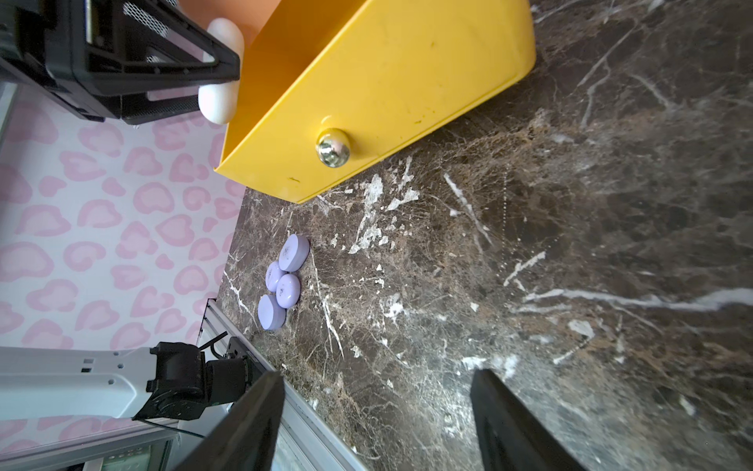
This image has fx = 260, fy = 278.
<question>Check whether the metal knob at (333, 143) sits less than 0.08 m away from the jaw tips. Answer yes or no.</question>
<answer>no</answer>
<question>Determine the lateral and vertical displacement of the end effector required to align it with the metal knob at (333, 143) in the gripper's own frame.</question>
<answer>left by 0.027 m, up by 0.063 m</answer>
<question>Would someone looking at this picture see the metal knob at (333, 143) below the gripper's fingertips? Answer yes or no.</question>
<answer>no</answer>
